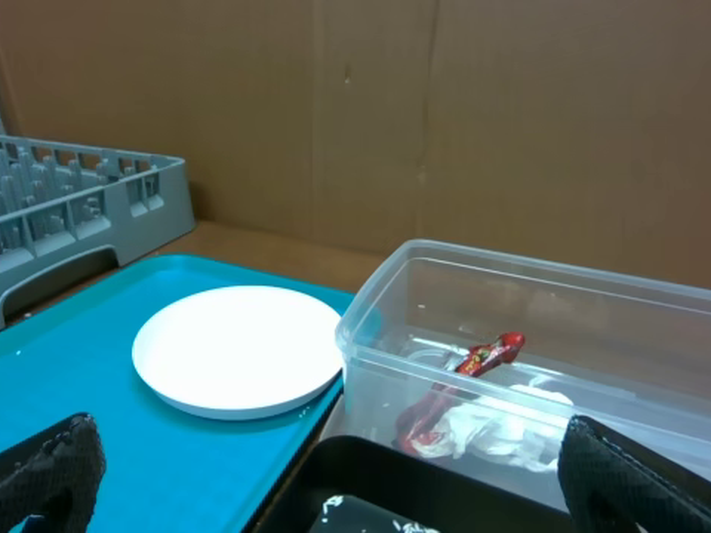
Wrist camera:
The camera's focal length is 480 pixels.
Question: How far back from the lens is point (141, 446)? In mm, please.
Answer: 323 millimeters

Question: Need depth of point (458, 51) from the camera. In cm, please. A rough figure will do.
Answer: 53 centimeters

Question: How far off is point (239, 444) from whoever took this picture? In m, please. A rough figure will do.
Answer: 0.33 meters

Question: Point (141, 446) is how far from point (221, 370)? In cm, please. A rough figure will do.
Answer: 9 centimeters

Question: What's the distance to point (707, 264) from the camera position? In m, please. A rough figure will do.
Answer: 0.52 meters

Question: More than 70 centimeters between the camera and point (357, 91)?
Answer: no

